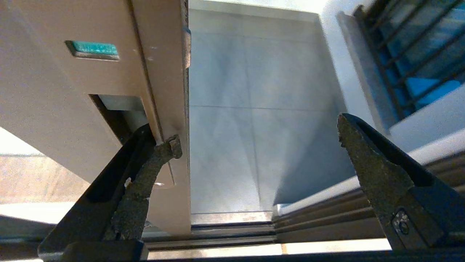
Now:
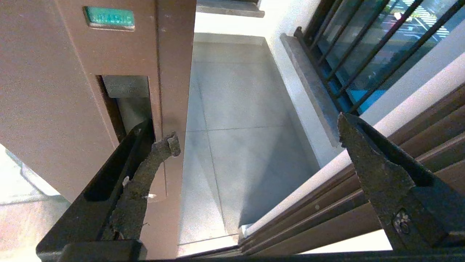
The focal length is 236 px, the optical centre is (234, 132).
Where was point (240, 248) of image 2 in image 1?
[273, 225]
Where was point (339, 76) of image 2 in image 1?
[399, 65]
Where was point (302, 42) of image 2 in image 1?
[362, 23]
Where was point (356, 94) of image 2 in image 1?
[416, 86]
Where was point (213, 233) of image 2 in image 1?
[248, 206]
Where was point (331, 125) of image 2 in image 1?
[381, 117]
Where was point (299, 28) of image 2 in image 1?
[360, 7]
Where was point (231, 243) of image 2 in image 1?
[264, 219]
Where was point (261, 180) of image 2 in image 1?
[299, 163]
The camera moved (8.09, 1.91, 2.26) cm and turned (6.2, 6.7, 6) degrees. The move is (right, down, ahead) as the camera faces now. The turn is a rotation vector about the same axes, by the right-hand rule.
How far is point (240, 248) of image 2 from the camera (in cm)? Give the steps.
Match in image 1: (273, 225)
Lens distortion: small
Without the rotation = (273, 225) rotated by (-6.2, -6.7, -6) degrees = (257, 251)
Parallax in x = 257 - 240 = 17 px
Pixels from centre = 257 - 234 = 23 px
Depth = (focal length · move right - pixels from centre · move ahead) / parallax = (236 · 8.09 - 23 · 2.26) / 17 = (1909.24 - 51.98) / 17 = 1857.26 / 17 = 109.3 cm
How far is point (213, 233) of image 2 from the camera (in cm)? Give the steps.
Match in image 1: (248, 206)
Lens distortion: small
Without the rotation = (248, 206) rotated by (-6.2, -6.7, -6) degrees = (230, 234)
Parallax in x = 230 - 213 = 17 px
Pixels from centre = 230 - 234 = -4 px
Depth = (focal length · move right - pixels from centre · move ahead) / parallax = (236 · 8.09 - (-4) · 2.26) / 17 = (1909.24 - (-9.04)) / 17 = 1918.28 / 17 = 112.8 cm
